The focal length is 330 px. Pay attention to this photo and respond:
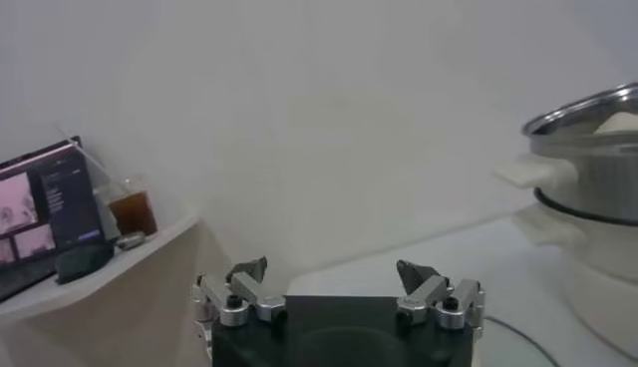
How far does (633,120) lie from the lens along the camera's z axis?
34.3 cm

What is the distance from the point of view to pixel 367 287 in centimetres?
56.0

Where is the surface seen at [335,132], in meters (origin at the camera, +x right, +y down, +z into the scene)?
(0.032, -0.110, 0.640)

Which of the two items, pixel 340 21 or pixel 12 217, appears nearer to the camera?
pixel 340 21

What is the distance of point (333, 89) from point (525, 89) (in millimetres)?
353

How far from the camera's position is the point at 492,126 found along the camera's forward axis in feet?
2.011

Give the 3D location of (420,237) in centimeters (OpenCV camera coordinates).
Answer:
(20.3, 9.8, 66.1)

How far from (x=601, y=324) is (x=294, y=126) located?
0.525m

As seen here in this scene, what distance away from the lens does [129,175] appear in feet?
2.315

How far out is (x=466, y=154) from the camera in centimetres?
62.6

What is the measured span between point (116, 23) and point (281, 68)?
0.343 meters

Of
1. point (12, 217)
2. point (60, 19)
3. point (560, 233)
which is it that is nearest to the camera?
point (560, 233)

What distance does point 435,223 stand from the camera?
65.5 cm

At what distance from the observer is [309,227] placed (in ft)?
2.247

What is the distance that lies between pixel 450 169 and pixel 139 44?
65.9 centimetres

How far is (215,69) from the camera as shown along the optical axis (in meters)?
0.640

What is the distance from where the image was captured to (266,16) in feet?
2.005

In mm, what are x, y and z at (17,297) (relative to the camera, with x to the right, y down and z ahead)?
(-457, 164, 494)

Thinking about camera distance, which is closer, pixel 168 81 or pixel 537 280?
pixel 537 280

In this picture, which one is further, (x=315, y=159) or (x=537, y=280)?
(x=315, y=159)

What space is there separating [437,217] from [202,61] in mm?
555

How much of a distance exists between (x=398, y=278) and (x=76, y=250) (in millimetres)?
522

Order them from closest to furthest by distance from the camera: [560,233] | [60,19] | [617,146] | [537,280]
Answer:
[617,146], [560,233], [537,280], [60,19]
